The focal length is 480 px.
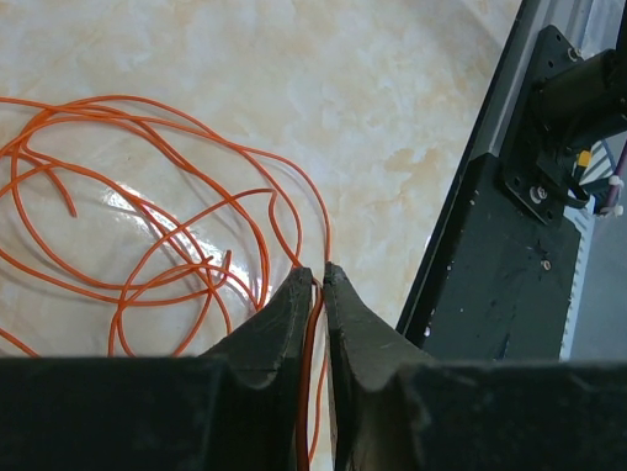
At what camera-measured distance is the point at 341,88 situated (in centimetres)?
29.2

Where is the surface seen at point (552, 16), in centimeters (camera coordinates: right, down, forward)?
(23.2, -21.2, 45.4)

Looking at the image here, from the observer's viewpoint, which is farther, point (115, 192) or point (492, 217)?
point (492, 217)

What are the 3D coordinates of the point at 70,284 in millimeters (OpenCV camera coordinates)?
(-97, 19, 193)

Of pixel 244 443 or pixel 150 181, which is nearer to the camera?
pixel 244 443

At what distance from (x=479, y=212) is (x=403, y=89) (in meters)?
0.100

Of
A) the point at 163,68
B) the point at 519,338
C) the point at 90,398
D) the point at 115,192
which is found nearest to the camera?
the point at 90,398

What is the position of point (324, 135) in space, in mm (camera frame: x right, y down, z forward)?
(6, -58, 278)

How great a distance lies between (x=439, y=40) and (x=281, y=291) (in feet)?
0.990

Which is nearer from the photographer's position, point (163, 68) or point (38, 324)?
point (38, 324)

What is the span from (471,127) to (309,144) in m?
0.148

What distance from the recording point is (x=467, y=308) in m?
0.306

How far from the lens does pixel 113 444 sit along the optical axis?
0.031m

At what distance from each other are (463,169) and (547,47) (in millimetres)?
174

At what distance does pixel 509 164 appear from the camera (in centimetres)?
35.1

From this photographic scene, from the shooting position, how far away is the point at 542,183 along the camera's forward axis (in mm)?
364

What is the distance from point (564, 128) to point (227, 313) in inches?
11.85

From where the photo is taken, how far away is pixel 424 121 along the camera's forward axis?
32.6 cm

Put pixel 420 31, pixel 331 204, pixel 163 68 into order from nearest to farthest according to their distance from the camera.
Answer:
pixel 163 68
pixel 331 204
pixel 420 31

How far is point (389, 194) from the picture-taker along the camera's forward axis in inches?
11.64

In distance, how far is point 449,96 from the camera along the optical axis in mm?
346

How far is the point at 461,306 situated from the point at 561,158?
0.554ft

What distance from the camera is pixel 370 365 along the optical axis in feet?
0.248
